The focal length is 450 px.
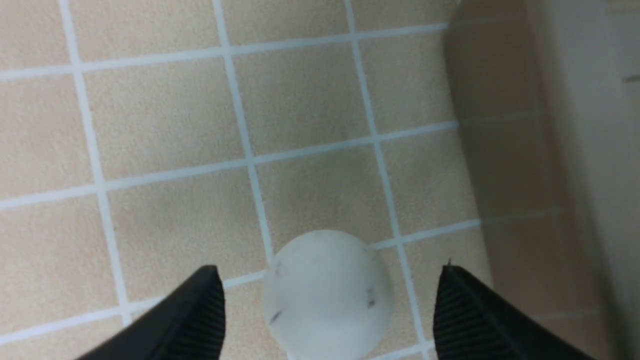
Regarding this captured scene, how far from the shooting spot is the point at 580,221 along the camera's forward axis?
0.090 m

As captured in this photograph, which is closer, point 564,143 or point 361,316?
point 564,143

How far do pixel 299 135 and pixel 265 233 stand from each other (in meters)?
0.038

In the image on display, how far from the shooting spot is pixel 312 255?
132 mm

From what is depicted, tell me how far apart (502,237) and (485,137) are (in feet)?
0.122

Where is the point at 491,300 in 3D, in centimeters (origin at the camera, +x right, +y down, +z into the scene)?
(3.5, 2.4, 9.5)

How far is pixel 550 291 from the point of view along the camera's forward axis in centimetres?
13.6

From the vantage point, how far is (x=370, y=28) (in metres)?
0.178

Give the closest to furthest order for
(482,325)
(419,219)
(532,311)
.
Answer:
(482,325), (532,311), (419,219)

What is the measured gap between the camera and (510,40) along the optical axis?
0.132 meters

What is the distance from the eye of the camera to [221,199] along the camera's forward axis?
156mm

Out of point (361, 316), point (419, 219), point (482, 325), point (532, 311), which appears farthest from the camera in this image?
point (419, 219)

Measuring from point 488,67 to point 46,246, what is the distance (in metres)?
0.154

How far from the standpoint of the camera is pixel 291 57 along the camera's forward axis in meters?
0.168

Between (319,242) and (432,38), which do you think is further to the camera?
(432,38)

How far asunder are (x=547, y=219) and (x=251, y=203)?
0.094 m

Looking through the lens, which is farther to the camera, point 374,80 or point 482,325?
point 374,80

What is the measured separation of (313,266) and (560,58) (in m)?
0.081

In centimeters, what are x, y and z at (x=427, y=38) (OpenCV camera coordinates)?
(4.3, -6.0, 18.3)

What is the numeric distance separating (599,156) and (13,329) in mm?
162

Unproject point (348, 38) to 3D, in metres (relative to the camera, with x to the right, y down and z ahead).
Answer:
(0.010, -0.057, 0.175)

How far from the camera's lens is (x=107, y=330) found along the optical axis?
0.143 m

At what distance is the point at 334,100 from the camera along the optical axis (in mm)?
171
